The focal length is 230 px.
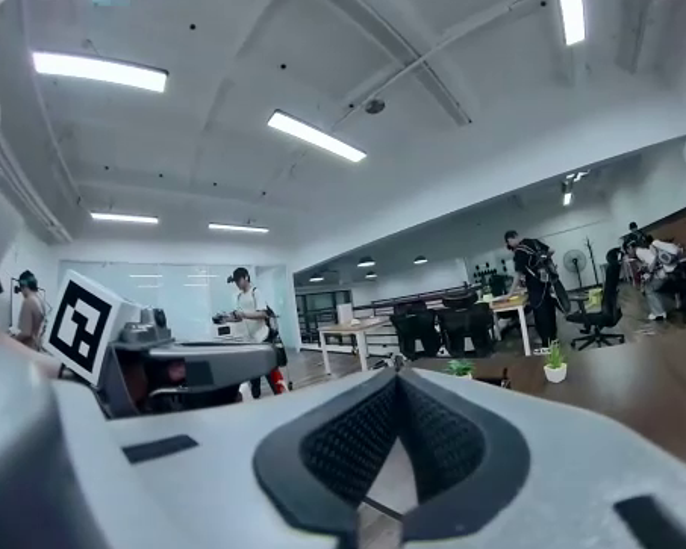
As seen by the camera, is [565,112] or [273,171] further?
[273,171]

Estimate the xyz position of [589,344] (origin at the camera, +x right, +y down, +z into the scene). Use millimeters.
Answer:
(2704, 893, 1604)

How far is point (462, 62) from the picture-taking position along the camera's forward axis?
171.9 centimetres

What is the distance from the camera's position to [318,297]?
598.7 centimetres

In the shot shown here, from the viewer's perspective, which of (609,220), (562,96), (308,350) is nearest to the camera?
(562,96)

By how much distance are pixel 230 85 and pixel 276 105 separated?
65.5 cm

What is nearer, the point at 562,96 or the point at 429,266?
the point at 562,96

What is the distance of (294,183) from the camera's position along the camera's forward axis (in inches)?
186.96

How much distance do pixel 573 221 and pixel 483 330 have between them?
4.318 meters

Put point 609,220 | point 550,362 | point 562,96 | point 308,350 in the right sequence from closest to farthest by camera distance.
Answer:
point 550,362 < point 562,96 < point 609,220 < point 308,350

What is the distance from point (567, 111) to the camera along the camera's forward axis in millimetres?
1531

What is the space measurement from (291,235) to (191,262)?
102.76 inches

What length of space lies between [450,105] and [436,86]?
0.408 m

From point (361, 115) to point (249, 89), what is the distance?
1.555 metres

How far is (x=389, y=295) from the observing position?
568.1 cm

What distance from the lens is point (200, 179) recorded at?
164.14 inches

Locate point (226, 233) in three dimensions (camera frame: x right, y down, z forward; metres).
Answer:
(-2.905, -0.955, 5.528)

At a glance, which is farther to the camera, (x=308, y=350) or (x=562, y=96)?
(x=308, y=350)

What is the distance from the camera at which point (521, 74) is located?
1.646 metres

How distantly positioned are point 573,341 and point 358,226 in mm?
4152

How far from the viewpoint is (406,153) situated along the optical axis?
11.573 feet

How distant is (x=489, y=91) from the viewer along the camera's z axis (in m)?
2.057

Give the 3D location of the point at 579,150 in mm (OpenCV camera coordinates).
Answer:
(2703, -1460, 1530)
